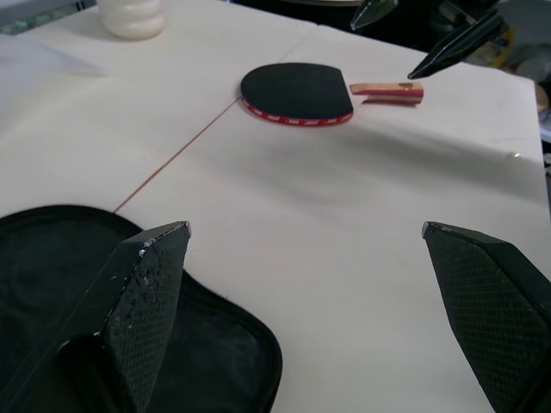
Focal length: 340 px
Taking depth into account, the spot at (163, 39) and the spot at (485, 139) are 0.507 m apart.
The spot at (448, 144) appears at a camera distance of 0.418 m.
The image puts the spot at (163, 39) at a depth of 0.552 m.
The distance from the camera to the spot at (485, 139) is 0.436 m.
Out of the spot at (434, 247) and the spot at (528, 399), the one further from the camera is the spot at (434, 247).
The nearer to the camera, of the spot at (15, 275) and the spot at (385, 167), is the spot at (15, 275).
